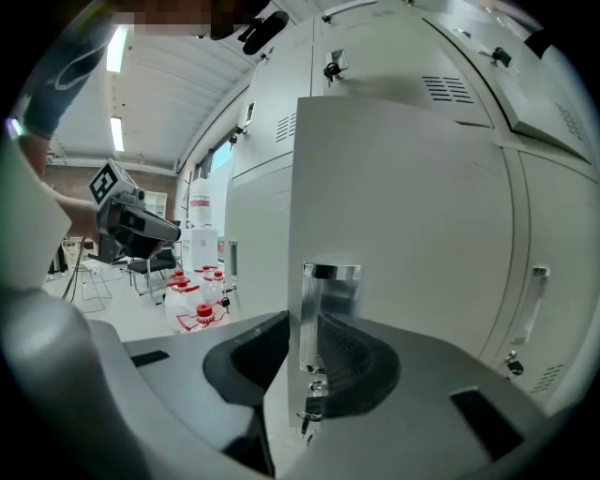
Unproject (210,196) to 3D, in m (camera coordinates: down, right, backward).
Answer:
(-0.487, -0.962, -1.309)

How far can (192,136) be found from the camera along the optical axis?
89.33 inches

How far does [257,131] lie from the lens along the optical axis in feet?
1.014

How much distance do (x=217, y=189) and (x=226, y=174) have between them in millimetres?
338

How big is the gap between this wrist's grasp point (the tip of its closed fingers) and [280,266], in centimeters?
16.1

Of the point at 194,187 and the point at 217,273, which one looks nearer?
the point at 217,273

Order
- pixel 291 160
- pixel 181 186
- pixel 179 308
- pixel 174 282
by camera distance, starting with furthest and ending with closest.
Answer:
1. pixel 181 186
2. pixel 174 282
3. pixel 179 308
4. pixel 291 160

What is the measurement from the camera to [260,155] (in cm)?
29.9

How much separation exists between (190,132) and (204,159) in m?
0.747

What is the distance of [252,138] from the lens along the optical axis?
1.049 ft

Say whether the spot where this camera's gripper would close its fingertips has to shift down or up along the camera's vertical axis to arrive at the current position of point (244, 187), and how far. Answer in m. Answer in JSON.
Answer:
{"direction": "up", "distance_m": 0.192}

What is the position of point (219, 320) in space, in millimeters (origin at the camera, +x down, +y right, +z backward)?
(316, -332, -487)

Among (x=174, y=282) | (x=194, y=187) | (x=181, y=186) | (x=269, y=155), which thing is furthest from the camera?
(x=181, y=186)

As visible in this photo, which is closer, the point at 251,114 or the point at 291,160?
the point at 291,160

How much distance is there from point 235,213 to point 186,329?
466 millimetres

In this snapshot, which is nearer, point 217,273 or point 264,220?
point 264,220

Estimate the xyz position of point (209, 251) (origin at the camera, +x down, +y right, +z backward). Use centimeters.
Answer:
(9.4, -93.4, -129.1)

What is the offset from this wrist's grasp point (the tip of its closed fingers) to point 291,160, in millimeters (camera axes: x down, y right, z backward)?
(-207, -13, -138)

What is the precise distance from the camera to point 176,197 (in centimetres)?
331.5

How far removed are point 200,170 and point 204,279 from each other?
358.7 centimetres

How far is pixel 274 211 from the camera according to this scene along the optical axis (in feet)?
0.892

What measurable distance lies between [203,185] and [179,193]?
314.3 cm

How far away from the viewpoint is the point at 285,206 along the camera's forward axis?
25.5 centimetres

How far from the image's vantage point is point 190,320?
1.416ft

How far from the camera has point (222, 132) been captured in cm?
200.2

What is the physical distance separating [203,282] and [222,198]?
1641mm
